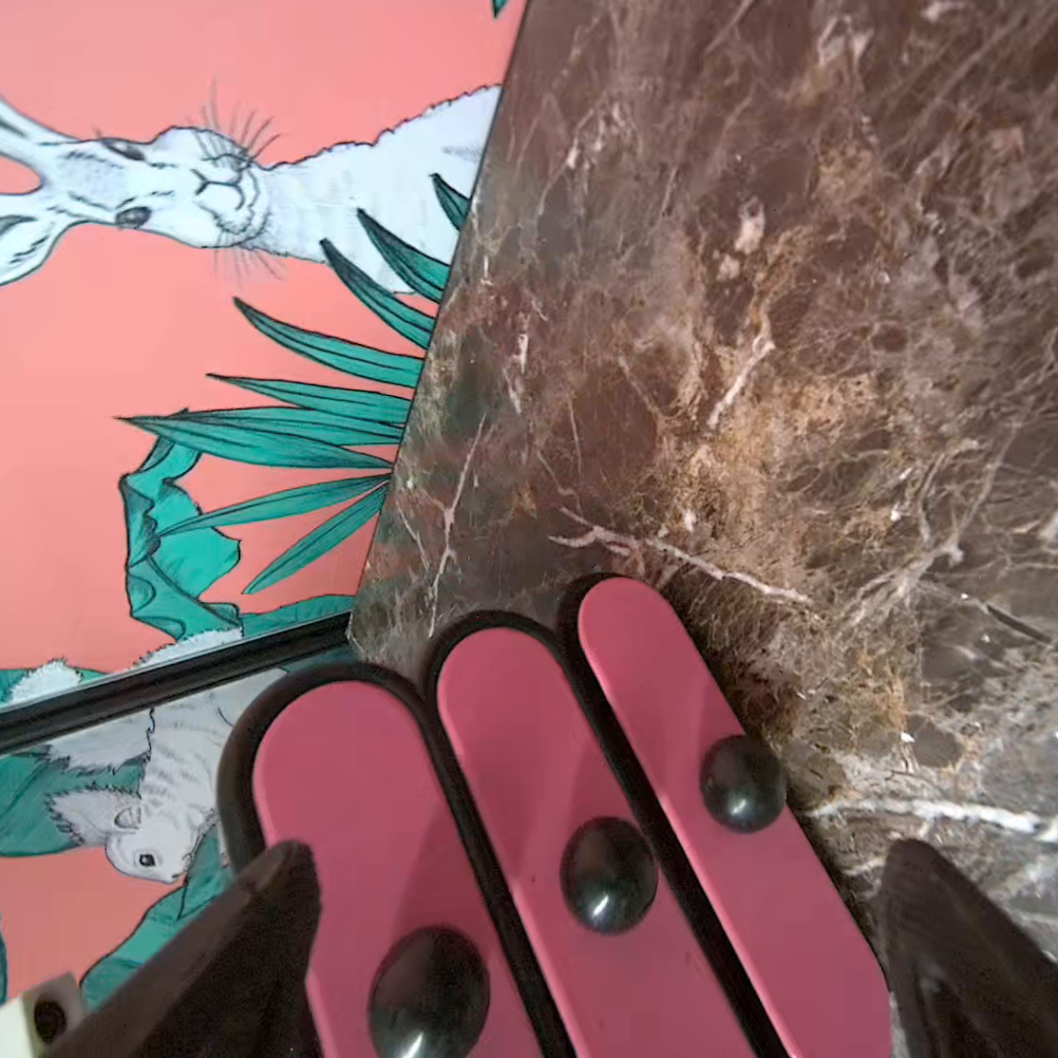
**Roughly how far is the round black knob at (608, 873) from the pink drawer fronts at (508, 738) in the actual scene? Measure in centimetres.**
5.5

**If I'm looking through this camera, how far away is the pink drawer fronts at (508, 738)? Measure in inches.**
8.8

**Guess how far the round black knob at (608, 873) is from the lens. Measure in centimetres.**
18.9

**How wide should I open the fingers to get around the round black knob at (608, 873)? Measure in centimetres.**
2.9

